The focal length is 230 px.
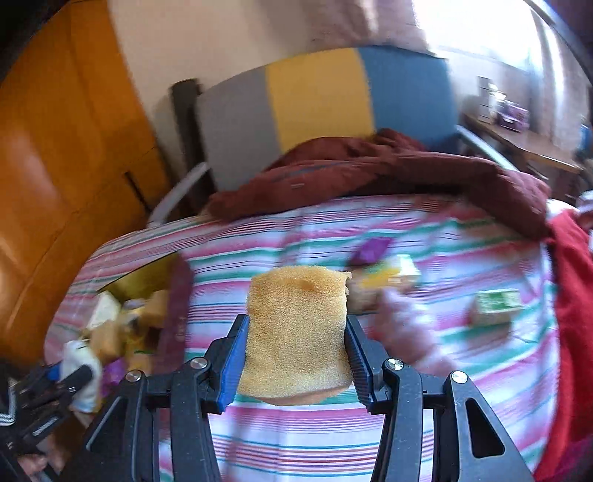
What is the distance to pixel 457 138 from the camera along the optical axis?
0.633m

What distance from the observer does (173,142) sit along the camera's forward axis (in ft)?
3.740

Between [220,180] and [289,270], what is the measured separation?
1.004m

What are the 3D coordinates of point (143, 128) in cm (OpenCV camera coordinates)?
(-92.5, -80.3, 98.7)

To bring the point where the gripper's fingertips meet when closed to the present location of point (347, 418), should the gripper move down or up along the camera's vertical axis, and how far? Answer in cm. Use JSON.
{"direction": "down", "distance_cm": 11.0}

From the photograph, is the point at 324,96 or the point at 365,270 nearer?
the point at 365,270

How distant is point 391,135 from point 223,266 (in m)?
0.694

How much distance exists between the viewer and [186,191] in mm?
823

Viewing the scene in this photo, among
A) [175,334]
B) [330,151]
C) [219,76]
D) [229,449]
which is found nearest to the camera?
[229,449]

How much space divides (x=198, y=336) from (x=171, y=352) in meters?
0.053

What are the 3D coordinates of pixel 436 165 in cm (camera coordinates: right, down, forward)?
(23.9, -16.1, 30.9)

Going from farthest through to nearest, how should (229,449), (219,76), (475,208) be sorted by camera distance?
(219,76) → (475,208) → (229,449)

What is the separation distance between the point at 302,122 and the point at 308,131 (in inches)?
1.67

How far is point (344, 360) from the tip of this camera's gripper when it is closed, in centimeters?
4.2

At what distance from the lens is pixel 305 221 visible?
1.256 feet

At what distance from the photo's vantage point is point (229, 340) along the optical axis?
0.089 metres

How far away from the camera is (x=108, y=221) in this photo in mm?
835

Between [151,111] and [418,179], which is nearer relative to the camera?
[418,179]

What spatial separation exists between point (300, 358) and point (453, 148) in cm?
96.8

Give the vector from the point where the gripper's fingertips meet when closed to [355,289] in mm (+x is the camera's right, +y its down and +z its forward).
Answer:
(67, -3, 123)

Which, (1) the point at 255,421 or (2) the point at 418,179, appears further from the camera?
(2) the point at 418,179

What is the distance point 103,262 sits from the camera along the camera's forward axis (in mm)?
548

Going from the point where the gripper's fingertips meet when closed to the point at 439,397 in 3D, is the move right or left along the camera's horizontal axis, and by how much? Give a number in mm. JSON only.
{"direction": "right", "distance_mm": 49}

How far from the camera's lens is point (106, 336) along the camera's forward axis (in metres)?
0.258

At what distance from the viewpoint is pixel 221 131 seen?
839 mm

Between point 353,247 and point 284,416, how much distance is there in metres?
0.236

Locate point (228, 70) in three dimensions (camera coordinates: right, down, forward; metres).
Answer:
(-0.337, -0.944, 0.805)
